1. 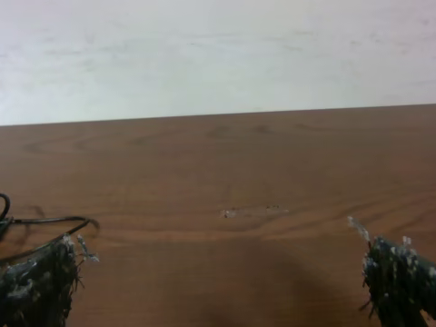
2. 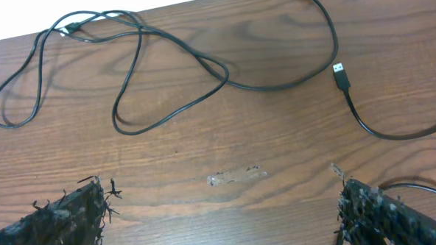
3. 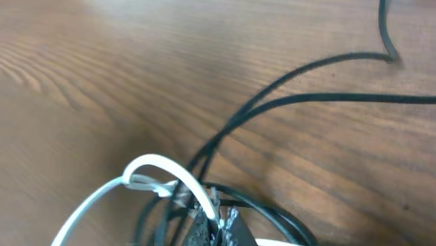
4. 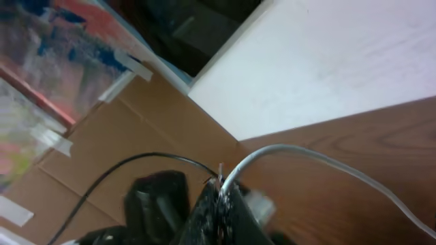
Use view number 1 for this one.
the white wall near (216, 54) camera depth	55.3 cm
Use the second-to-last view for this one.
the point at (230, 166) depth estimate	22.9 cm
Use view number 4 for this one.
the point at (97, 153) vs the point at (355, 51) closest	the point at (355, 51)
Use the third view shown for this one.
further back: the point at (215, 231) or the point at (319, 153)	the point at (319, 153)
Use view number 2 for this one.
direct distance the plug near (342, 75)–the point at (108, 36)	38.5 cm
